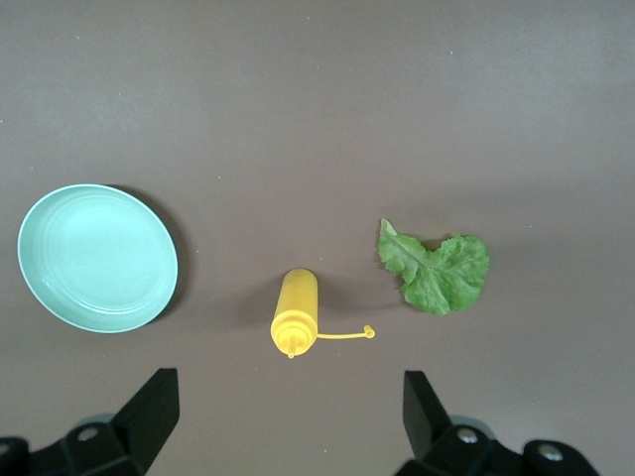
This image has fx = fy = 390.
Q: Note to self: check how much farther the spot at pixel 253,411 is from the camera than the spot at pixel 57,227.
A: Around 3.5 in
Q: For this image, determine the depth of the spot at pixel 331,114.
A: Around 18.3 in
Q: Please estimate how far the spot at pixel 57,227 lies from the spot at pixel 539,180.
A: Around 24.4 in
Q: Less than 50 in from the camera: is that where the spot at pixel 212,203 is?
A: Yes
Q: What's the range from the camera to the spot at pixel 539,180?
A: Around 19.3 in
